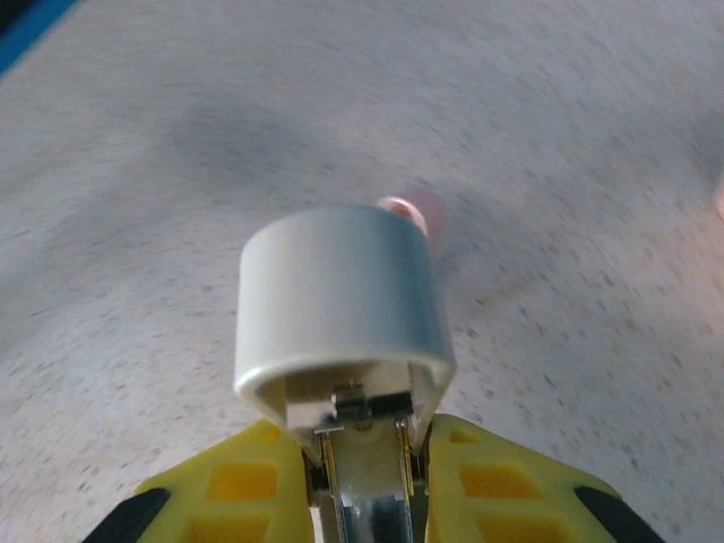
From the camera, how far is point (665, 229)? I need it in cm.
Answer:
About 20.5 cm
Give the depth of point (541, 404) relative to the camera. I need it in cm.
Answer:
About 19.1 cm
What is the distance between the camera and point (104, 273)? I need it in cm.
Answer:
About 29.4 cm
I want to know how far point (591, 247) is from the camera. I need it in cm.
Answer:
About 21.1 cm
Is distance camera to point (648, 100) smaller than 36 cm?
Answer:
Yes
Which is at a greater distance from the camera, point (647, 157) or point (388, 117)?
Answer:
Point (388, 117)
